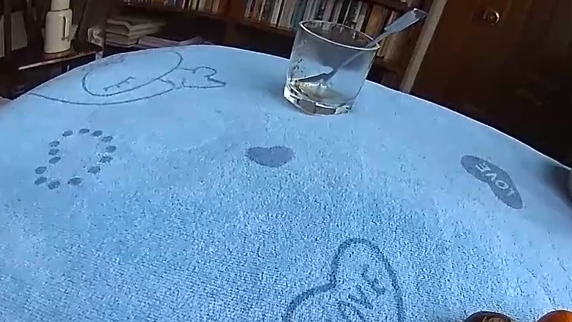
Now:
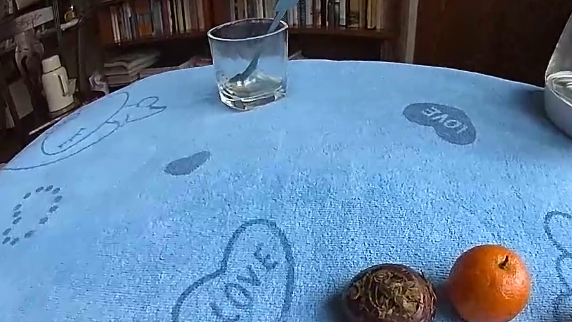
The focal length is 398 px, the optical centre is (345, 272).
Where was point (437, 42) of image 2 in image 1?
[442, 84]
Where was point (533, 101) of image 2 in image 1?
[558, 177]
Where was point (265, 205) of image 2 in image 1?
[366, 225]
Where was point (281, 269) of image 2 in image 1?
[390, 296]
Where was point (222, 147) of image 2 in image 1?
[303, 148]
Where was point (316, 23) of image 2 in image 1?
hidden
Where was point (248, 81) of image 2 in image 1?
[319, 86]
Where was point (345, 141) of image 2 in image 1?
[420, 177]
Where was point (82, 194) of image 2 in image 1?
[144, 153]
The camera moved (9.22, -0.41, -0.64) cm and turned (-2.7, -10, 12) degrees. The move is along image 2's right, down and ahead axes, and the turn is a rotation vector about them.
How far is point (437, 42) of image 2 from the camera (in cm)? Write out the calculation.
In image 1: (442, 84)
Lens distortion: too large to triangulate
Estimated depth ≈ 154.0 cm
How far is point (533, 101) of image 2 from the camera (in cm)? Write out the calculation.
In image 1: (558, 177)
Lens distortion: too large to triangulate
Estimated depth ≈ 38.2 cm
